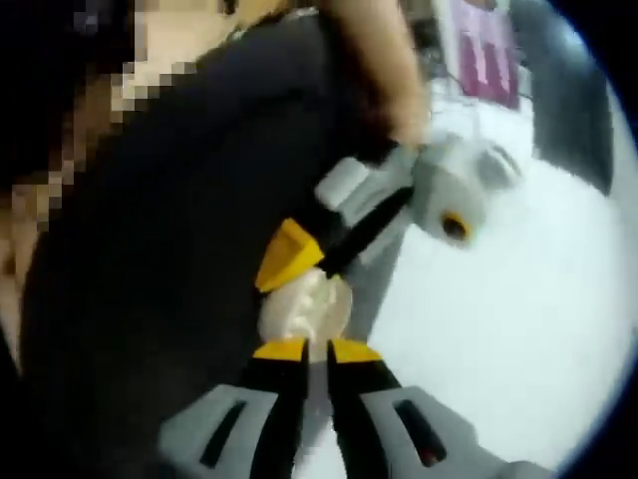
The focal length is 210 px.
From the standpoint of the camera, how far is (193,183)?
0.078 m

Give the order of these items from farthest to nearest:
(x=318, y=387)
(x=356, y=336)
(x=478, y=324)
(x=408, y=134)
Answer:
(x=478, y=324), (x=356, y=336), (x=318, y=387), (x=408, y=134)

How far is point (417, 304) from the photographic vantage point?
601 mm

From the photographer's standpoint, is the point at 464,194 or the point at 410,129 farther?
the point at 410,129

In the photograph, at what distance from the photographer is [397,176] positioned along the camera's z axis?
0.126m

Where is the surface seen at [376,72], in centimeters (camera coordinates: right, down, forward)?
(4.6, -13.6, 12.6)

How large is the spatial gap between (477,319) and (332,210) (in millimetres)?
658

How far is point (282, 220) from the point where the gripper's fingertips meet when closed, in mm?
78

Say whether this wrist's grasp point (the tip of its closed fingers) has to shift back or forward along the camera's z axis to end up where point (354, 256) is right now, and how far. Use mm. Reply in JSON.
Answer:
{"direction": "forward", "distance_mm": 37}

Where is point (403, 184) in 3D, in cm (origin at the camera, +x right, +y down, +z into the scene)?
(5.7, -3.9, 13.3)

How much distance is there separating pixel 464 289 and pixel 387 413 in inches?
27.11

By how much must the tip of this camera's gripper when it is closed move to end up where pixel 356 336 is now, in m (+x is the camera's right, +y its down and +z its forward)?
(0.067, 0.151, 0.287)

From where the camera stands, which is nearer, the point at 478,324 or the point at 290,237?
the point at 290,237

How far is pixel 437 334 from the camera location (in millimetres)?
519

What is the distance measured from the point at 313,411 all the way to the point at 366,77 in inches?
18.57

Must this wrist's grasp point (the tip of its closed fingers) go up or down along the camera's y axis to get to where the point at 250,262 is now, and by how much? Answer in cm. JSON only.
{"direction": "up", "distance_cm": 4.2}

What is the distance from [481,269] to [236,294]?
0.754 metres

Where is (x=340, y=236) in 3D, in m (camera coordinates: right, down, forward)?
(0.012, -0.003, 0.127)

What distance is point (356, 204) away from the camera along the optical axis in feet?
0.391

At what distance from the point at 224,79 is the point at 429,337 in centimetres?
69.4

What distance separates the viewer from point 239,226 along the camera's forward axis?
10.8 centimetres

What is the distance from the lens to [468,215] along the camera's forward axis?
0.109 metres

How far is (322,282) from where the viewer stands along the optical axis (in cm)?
13.7

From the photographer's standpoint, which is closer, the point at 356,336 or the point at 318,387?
the point at 318,387

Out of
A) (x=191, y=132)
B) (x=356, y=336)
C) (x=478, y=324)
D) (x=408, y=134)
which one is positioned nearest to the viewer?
(x=191, y=132)

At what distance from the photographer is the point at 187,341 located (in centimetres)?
8.8

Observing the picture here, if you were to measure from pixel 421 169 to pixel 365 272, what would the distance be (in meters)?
0.248
